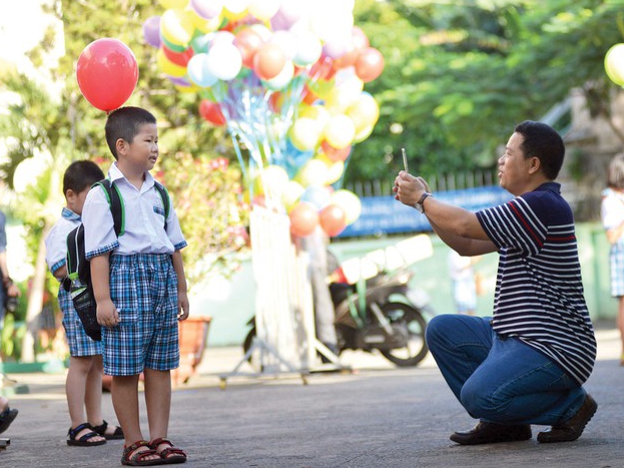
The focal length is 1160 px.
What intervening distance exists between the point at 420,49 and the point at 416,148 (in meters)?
2.52

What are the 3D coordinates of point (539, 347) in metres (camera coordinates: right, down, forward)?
(0.98, 0.49, 5.03)

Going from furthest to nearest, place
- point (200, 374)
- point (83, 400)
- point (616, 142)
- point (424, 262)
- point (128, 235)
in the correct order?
point (616, 142)
point (424, 262)
point (200, 374)
point (83, 400)
point (128, 235)

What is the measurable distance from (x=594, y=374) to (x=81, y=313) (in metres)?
5.33

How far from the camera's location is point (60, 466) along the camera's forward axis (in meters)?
5.25

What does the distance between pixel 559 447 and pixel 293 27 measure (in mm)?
5923

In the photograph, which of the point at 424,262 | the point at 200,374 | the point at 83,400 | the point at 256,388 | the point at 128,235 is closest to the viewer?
the point at 128,235

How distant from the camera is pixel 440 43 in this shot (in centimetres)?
3324

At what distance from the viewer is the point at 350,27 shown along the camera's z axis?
10526 millimetres

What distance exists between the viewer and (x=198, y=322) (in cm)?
1075

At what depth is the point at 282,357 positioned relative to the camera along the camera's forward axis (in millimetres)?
10592

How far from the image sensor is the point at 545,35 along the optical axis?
65.1 ft

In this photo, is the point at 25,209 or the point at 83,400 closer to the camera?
the point at 83,400

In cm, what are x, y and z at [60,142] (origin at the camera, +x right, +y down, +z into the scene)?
(-299, -108, 1379)

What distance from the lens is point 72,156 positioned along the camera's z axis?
1339 cm

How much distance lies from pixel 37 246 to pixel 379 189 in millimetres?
9269

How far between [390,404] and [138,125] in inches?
128

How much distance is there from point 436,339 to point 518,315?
0.47 metres

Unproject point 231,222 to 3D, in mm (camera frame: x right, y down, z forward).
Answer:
(-773, -106, 11192)

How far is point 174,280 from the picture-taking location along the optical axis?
5.36 m

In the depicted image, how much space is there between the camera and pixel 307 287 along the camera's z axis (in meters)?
10.8

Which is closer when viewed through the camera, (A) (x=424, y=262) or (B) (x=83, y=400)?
(B) (x=83, y=400)

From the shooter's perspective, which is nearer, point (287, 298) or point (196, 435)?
point (196, 435)
